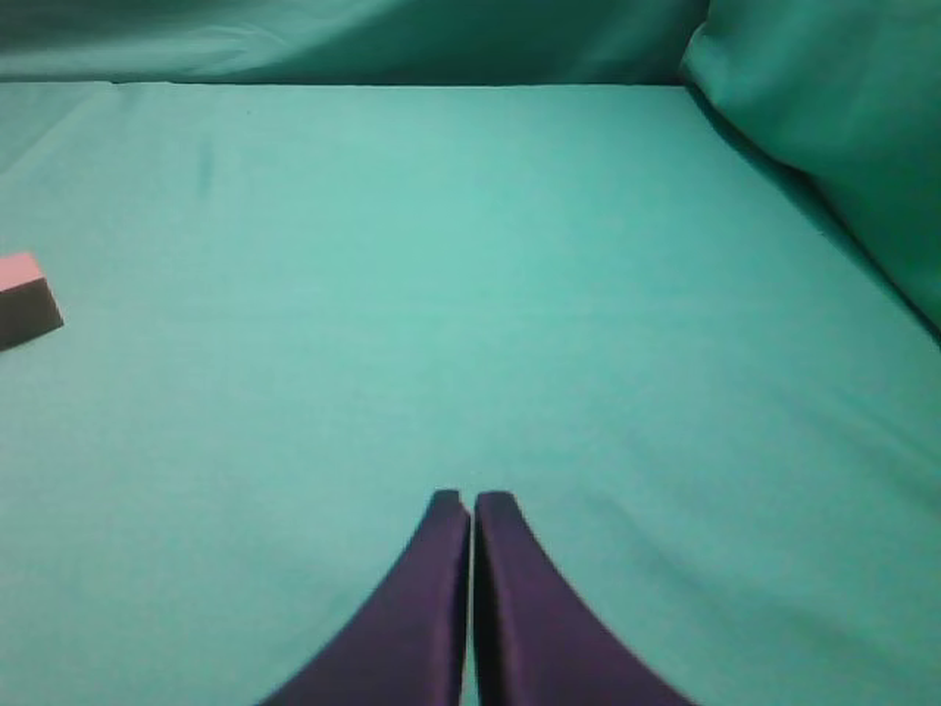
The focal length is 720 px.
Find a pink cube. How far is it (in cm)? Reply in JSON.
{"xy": [31, 315], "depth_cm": 35.8}
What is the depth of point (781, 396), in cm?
32.4
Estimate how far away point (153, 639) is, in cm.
23.2
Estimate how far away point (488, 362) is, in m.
0.340
